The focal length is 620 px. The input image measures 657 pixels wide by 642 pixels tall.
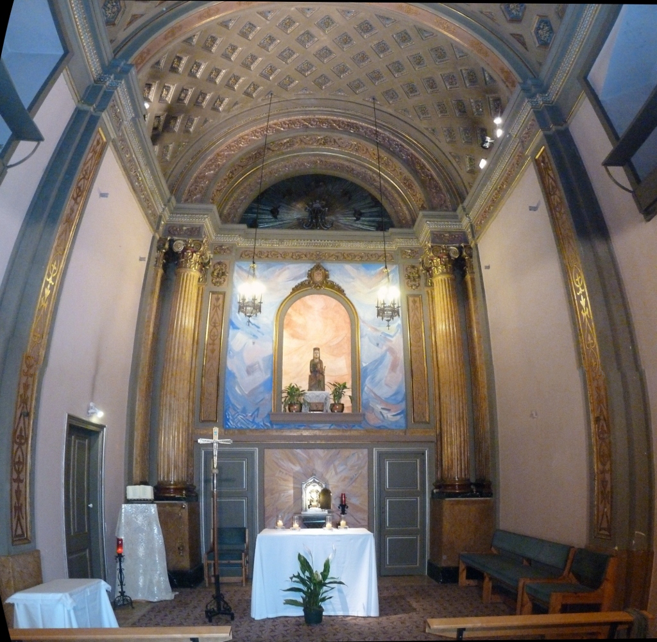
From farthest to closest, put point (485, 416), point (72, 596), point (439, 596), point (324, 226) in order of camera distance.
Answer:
point (324, 226)
point (485, 416)
point (439, 596)
point (72, 596)

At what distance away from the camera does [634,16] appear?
5965 millimetres

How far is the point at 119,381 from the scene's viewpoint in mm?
9266

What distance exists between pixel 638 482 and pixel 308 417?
5626 mm

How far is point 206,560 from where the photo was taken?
32.4 feet

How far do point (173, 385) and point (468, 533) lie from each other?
5272 mm

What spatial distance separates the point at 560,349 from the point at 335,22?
19.4ft

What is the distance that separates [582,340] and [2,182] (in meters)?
6.25

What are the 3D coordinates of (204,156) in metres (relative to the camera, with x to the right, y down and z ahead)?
(-2.22, -2.96, 11.16)

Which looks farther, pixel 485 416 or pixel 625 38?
pixel 485 416

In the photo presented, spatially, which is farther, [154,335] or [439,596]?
[154,335]

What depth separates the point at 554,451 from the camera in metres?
7.97

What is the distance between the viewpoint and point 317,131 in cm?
1183

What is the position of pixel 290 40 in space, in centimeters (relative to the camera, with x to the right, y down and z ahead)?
(-60, -440, 976)

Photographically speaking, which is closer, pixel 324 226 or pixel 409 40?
pixel 409 40

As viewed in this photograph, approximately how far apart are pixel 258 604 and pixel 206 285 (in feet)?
19.5

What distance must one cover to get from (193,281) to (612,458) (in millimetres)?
7110

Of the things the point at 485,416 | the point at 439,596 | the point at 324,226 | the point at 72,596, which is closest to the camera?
the point at 72,596

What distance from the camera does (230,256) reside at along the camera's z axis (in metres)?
11.6

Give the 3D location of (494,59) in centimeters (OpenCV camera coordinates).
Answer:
(220, -346, 822)

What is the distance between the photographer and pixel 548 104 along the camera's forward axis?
763 centimetres

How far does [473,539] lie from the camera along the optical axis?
385 inches

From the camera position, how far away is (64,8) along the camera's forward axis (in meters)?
6.09
